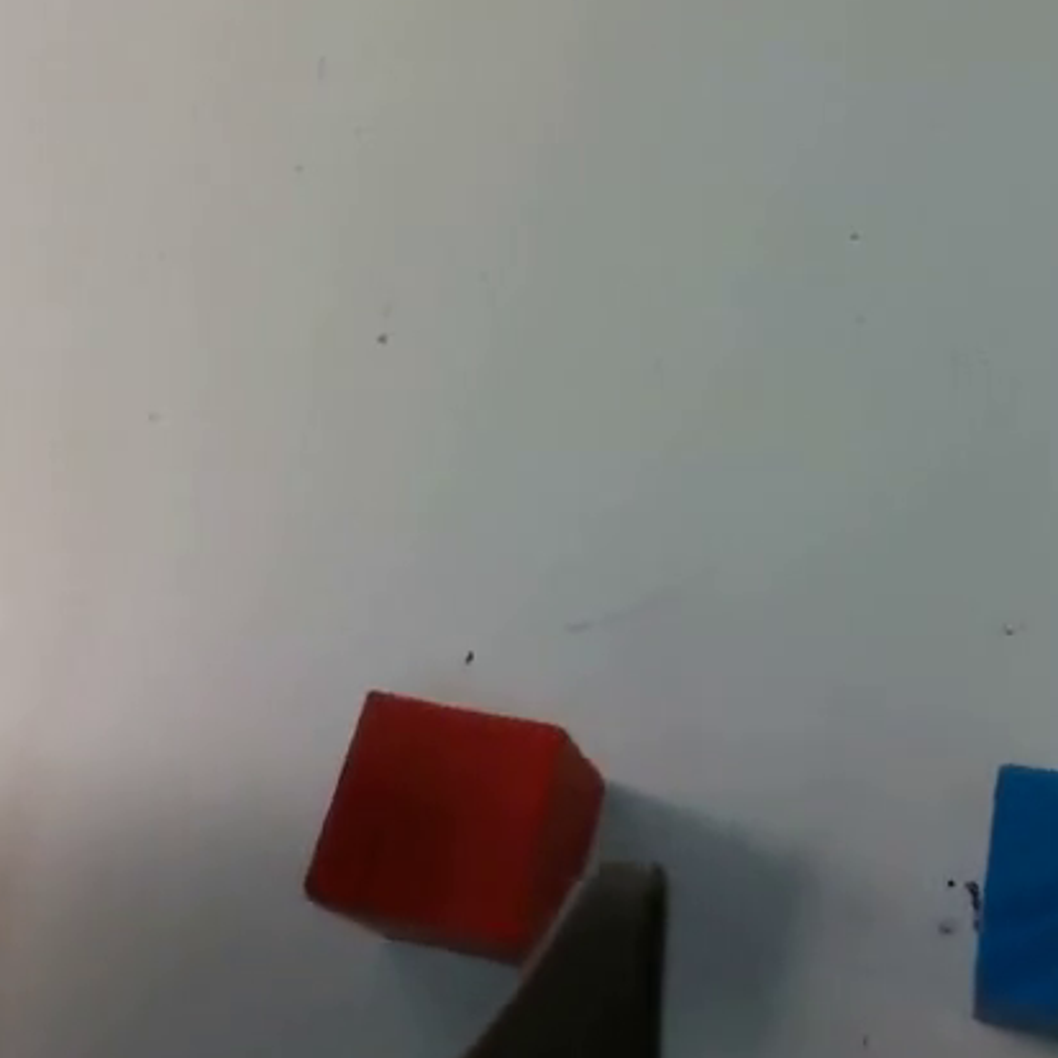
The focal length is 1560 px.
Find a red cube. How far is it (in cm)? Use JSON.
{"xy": [462, 813], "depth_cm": 35.8}
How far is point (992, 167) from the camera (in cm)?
47.2
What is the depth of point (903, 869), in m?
0.389
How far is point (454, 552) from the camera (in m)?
0.444
